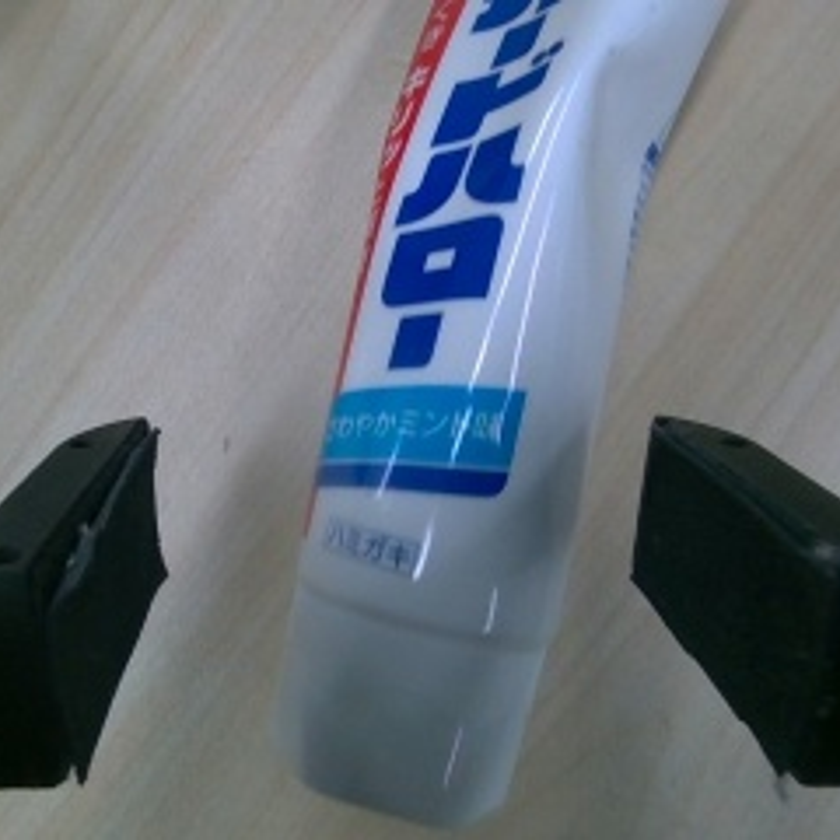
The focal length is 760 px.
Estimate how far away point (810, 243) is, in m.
0.143
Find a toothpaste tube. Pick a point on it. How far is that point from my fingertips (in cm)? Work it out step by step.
Where the fingertips would meet: at (390, 470), depth ~ 11.4 cm
Toothpaste tube: at (544, 89), depth ~ 10.3 cm
Forward = object depth - fingertip depth = 10.3 - 11.4 = -1.1 cm
Right of the fingertips ~ 2.0 cm
Down from the fingertips ~ -5.2 cm
Distance = sqrt(forward**2 + right**2 + down**2) = sqrt((-1.1)**2 + 2.0**2 + (-5.2)**2) = 5.7 cm
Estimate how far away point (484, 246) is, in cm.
10.1
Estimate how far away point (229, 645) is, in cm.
14.0
